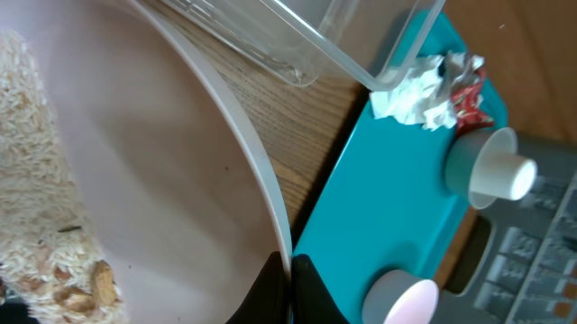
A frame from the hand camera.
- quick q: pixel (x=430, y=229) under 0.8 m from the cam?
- Yes
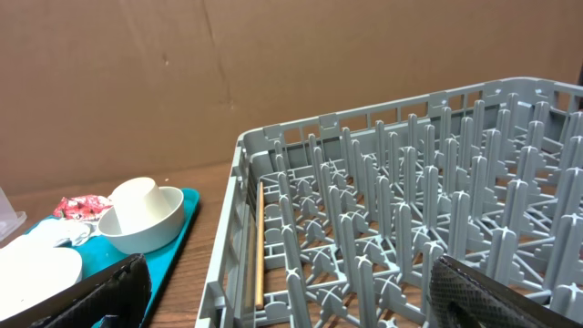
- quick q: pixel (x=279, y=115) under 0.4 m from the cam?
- No
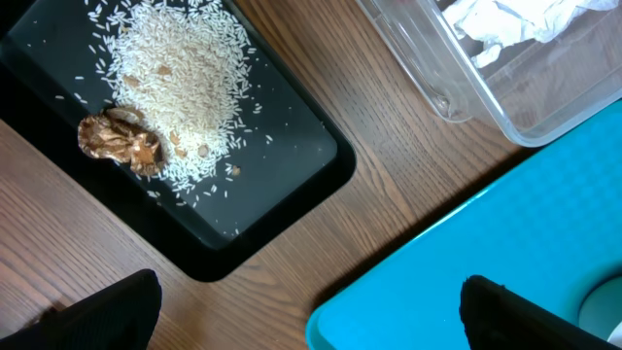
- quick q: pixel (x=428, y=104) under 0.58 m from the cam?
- Yes
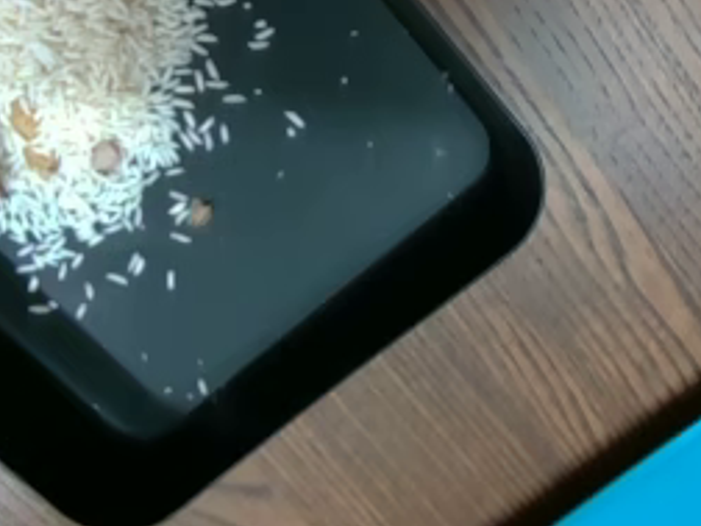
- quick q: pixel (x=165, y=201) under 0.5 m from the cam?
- Yes
